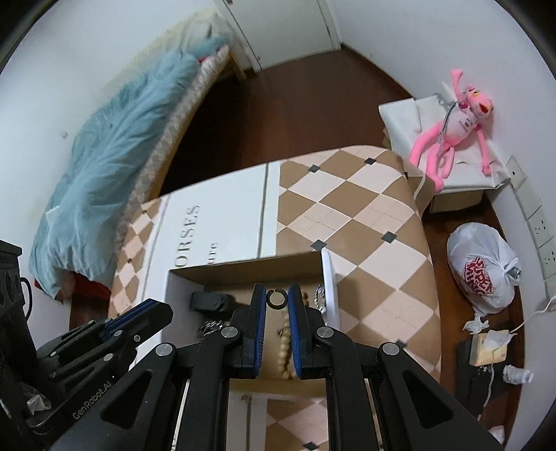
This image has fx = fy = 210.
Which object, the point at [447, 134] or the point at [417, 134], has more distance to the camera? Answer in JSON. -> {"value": "point at [417, 134]"}
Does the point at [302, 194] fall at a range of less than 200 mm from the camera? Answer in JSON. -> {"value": false}
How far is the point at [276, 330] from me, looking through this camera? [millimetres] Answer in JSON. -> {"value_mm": 221}
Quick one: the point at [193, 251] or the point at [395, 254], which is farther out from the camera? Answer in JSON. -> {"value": "point at [193, 251]"}
